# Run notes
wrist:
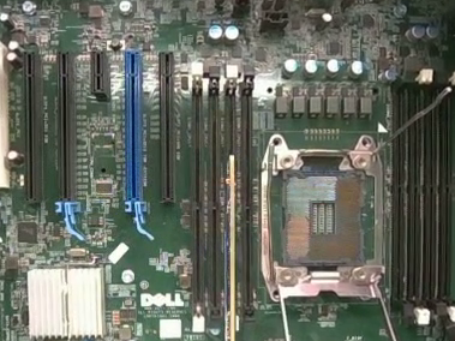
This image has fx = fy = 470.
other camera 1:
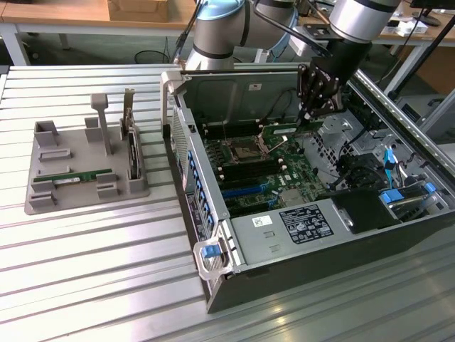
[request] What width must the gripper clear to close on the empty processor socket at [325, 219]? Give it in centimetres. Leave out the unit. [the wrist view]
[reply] 8
